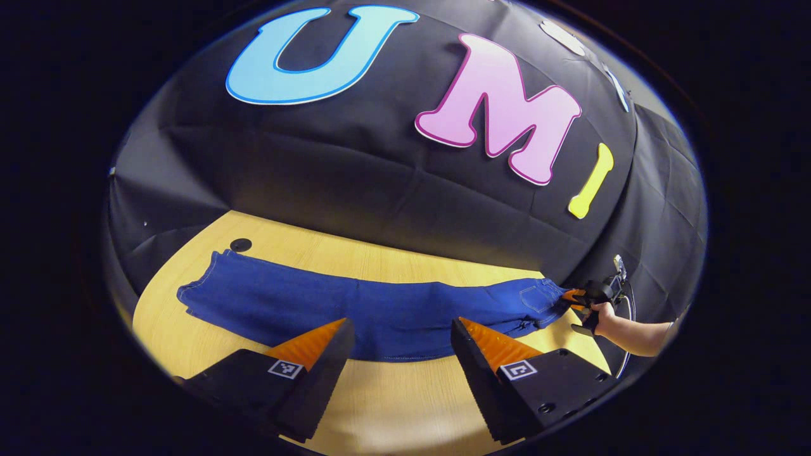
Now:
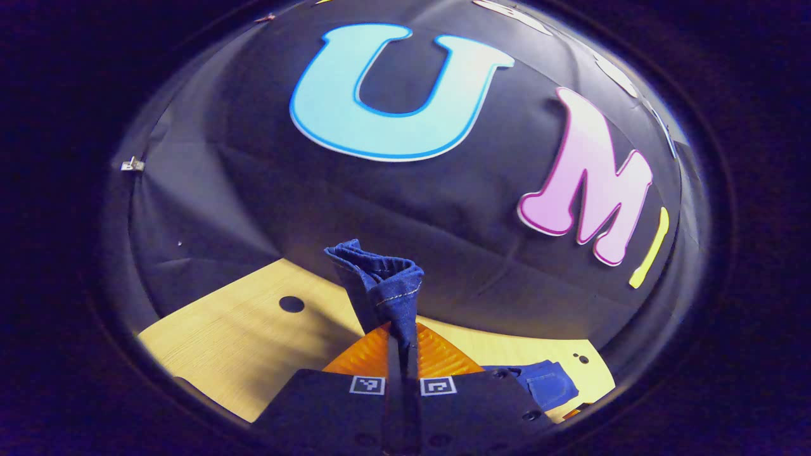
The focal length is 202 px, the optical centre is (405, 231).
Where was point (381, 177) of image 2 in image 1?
[296, 117]
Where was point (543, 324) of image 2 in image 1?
[479, 244]
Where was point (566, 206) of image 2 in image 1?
[466, 122]
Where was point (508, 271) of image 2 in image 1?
[421, 185]
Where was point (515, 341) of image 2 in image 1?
[455, 262]
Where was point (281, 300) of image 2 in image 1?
[232, 243]
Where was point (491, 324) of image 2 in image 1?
[424, 243]
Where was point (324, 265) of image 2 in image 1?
[264, 205]
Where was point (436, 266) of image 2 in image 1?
[352, 181]
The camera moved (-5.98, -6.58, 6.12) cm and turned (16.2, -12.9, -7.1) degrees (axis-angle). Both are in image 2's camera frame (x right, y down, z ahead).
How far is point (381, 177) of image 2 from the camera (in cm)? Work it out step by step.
Same point in image 1: (296, 117)
Lens distortion: too large to triangulate
Estimated depth ≈ 28.3 cm
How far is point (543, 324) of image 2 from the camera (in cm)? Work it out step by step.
Same point in image 1: (479, 244)
Lens distortion: too large to triangulate
Estimated depth ≈ 39.5 cm
